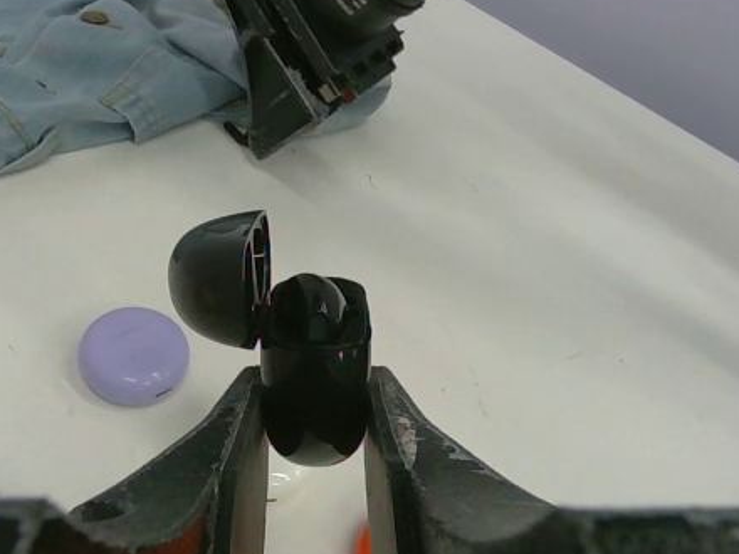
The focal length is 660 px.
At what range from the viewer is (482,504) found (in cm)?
7.5

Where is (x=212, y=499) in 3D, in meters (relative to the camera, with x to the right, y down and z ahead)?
(-0.019, 0.027, 0.076)

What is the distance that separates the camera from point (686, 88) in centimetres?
71.9

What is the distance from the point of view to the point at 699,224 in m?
0.55

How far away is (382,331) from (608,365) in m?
0.14

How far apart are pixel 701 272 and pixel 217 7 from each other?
1.351 ft

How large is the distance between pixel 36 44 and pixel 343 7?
0.679ft

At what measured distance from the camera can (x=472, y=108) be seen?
57.5 centimetres

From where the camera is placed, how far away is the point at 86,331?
0.29 m

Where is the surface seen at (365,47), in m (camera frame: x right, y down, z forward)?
(-0.003, -0.125, 0.360)

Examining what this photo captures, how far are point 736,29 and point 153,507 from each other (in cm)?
76.0

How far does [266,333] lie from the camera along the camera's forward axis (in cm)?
11.5

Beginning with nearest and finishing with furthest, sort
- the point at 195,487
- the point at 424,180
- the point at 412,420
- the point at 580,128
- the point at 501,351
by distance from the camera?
1. the point at 195,487
2. the point at 412,420
3. the point at 501,351
4. the point at 424,180
5. the point at 580,128

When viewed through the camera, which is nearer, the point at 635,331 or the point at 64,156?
the point at 64,156

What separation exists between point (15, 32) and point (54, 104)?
9.4 cm

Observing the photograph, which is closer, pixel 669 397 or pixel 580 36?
pixel 669 397

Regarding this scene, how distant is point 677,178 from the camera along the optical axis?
0.59 m

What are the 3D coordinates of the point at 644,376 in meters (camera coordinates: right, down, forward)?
(0.166, 0.061, 0.404)

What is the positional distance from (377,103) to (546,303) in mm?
194

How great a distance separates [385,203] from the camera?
44.6 centimetres

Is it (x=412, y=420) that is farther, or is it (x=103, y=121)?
(x=103, y=121)

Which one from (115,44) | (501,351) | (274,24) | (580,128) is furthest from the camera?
(580,128)

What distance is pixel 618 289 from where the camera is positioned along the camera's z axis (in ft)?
1.50
